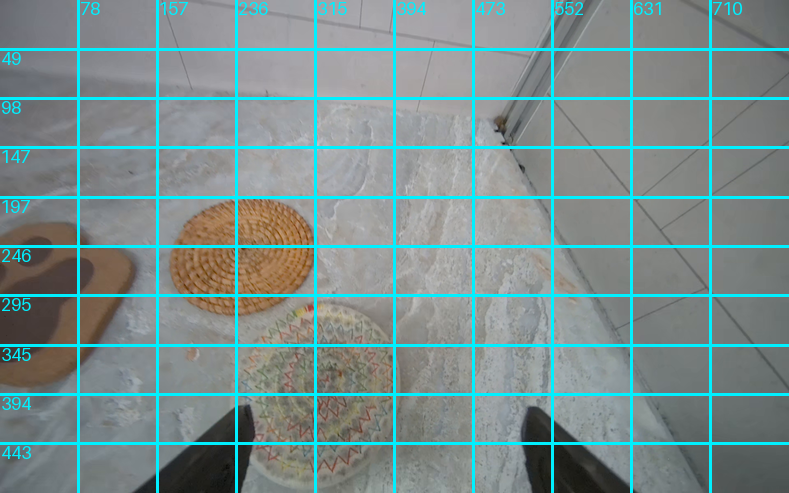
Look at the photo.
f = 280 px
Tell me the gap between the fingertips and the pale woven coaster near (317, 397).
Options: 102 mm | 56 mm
102 mm
